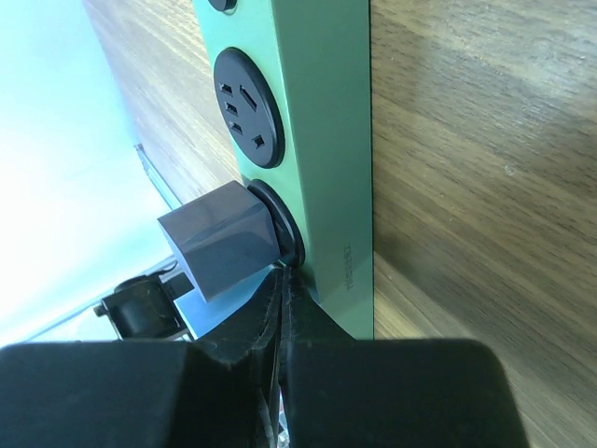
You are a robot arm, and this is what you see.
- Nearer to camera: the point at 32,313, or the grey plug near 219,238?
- the grey plug near 219,238
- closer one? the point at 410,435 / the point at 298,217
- the point at 410,435
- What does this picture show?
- It shows a dark gripper next to a grey plug at a socket of a pale green power strip on a wooden surface.
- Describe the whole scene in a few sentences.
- A pale green power strip with round black sockets lies on a wooden surface, and a grey block-shaped plug sits at one of its sockets. The dark fingers of a gripper reach in from the bottom edge, close to the plug. A pale, whitish-blue area and a black mechanical-looking part are visible on the left.
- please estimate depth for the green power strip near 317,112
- 9.9 cm
